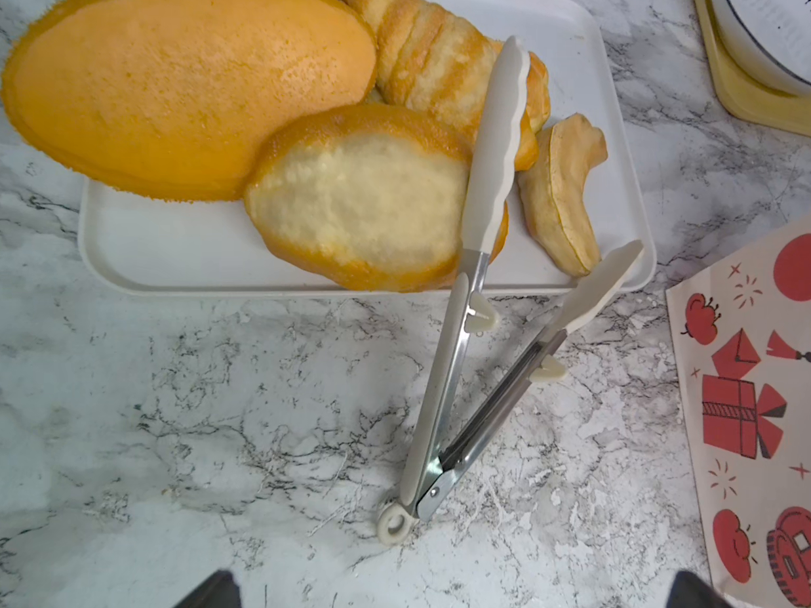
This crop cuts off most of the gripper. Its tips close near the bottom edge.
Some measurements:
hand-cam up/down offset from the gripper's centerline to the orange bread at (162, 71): Up: 10.2 centimeters
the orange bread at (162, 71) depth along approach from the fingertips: 18.4 centimeters
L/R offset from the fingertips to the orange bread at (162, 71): Left: 13.7 centimeters
